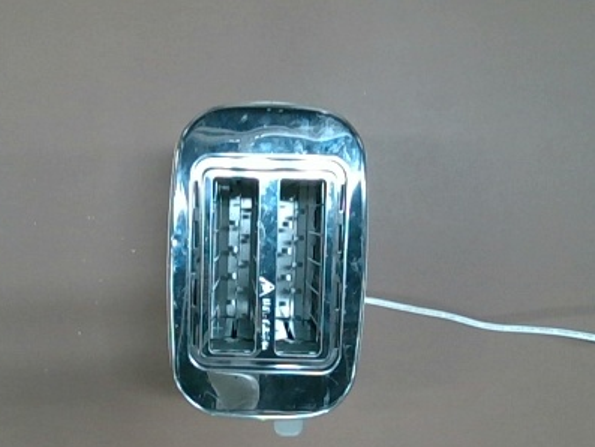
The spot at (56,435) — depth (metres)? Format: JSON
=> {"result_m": 0.612}
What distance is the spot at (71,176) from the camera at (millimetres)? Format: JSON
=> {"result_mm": 608}
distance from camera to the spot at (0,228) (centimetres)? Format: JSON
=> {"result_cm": 60.3}
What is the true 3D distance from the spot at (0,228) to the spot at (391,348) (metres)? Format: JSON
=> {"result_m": 0.446}
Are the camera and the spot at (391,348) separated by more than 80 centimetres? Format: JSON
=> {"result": false}
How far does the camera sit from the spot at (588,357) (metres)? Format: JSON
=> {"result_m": 0.657}
